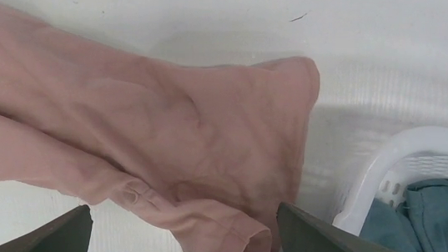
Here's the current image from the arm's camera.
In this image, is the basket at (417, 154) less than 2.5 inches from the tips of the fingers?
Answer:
no
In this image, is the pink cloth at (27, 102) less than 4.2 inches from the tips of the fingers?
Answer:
no
